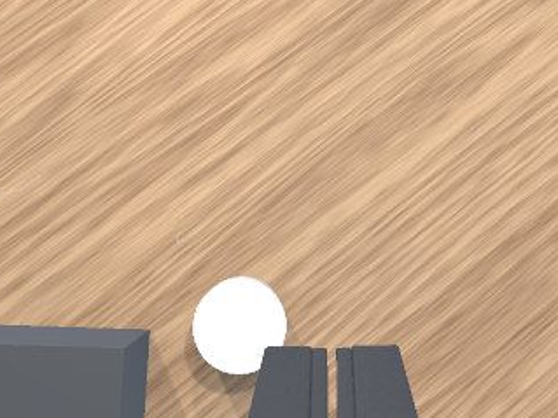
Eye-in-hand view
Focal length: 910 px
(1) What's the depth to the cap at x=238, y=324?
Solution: It's 27 centimeters away.
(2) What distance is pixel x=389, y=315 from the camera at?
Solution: The camera is 30 centimeters from pixel x=389, y=315.
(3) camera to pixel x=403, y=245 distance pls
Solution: The depth is 30 centimeters.
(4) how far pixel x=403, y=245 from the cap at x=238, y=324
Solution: About 6 centimeters apart.
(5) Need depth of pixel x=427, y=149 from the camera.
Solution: 30 centimeters or so.
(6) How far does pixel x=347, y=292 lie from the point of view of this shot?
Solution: Roughly 30 centimeters from the viewpoint.
